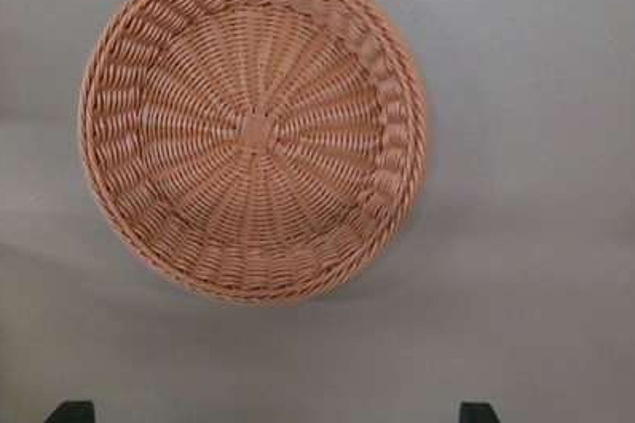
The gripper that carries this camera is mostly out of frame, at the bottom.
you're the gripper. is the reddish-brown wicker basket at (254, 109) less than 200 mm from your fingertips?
No
